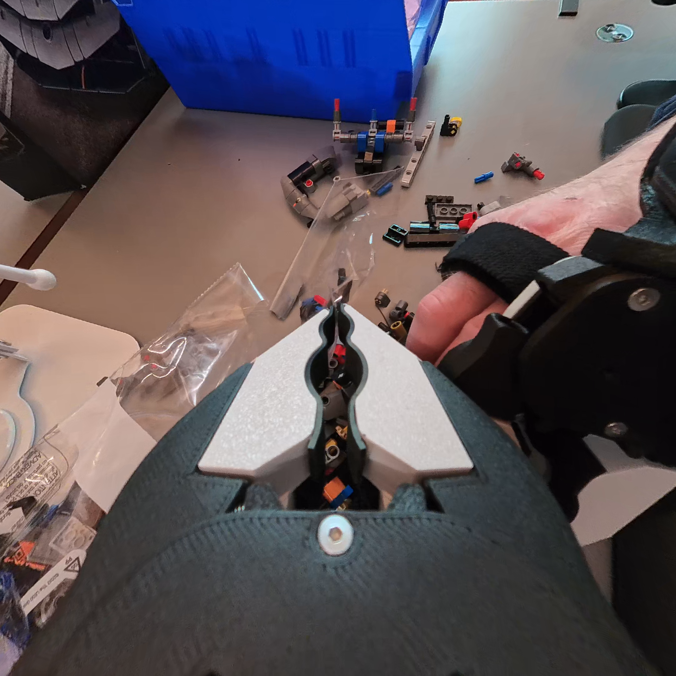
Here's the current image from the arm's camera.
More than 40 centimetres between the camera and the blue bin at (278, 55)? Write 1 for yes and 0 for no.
0

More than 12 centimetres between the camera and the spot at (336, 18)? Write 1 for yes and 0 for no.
1

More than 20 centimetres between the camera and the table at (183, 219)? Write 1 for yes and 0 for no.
1

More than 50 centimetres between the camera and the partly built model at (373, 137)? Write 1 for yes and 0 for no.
0

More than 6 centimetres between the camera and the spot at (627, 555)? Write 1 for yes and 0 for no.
1

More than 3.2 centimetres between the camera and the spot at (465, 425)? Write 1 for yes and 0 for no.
1

